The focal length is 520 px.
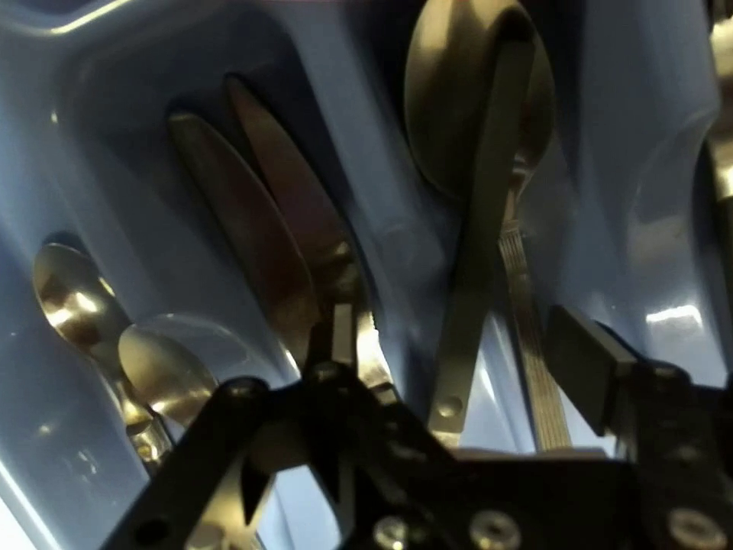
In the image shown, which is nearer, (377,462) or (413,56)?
(377,462)

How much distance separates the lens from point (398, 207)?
0.437 ft

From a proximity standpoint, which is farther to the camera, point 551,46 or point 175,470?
point 551,46

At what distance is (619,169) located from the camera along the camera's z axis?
0.14 m

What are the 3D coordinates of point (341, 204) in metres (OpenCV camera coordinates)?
(-0.008, -0.022, 0.164)

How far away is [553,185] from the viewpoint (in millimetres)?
158

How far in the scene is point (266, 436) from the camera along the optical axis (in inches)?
4.27

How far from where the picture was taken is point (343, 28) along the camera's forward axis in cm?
11.5

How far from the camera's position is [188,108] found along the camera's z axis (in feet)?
0.51

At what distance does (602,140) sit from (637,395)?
0.236 ft

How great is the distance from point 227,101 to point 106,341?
93mm

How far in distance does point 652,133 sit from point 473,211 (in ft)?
0.16

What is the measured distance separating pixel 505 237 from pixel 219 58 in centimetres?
9.8

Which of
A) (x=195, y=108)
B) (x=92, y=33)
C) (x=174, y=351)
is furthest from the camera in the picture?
(x=174, y=351)

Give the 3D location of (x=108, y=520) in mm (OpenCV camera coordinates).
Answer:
(-93, 88, 186)

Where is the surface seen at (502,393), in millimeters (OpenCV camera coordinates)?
(46, 40, 178)

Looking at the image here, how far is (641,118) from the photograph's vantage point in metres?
0.13

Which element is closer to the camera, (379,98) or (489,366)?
(379,98)

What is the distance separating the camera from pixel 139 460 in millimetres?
199

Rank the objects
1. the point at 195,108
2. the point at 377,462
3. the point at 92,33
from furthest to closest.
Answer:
the point at 195,108 → the point at 92,33 → the point at 377,462

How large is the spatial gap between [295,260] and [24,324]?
0.10 m

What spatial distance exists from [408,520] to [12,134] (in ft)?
0.56

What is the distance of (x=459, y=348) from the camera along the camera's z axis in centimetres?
16.3
